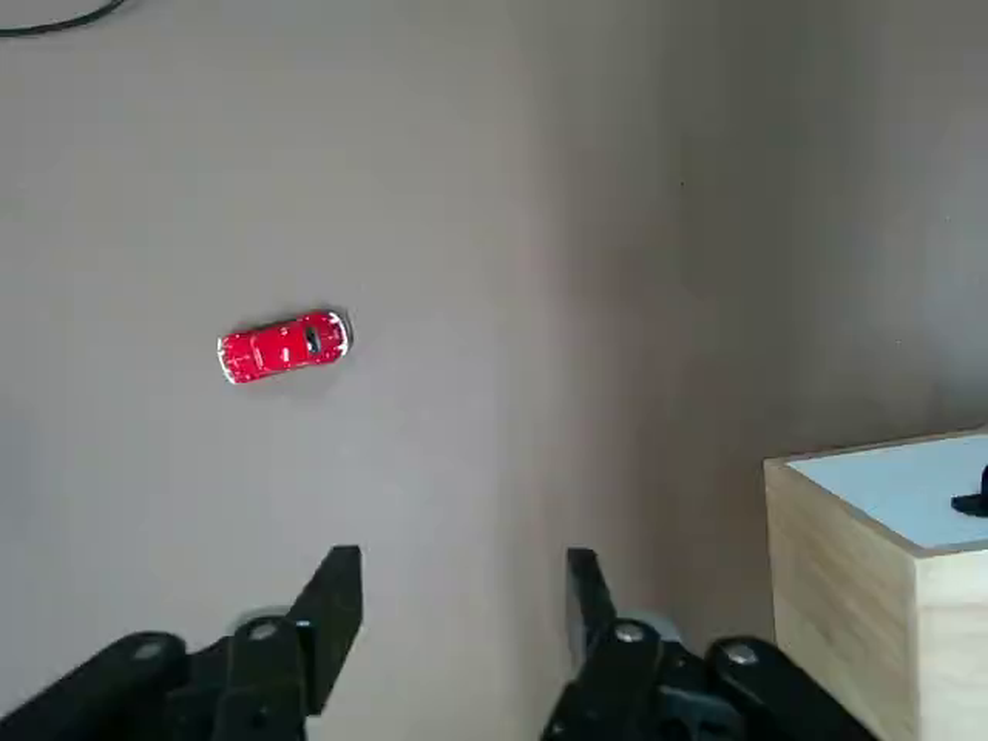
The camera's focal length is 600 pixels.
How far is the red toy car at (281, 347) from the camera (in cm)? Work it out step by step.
Physical span ≈ 11.3 cm
Edges: (221, 362), (346, 331)
Span in the image = √((346 − 221)² + (362 − 331)²) = 129 px
Distance from the camera = focal length × physical span ÷ span in the image = 600 × 11.3 ÷ 129 = 52.6 cm
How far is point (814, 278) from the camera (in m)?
0.54
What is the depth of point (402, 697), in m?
0.60
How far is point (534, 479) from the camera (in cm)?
56.7
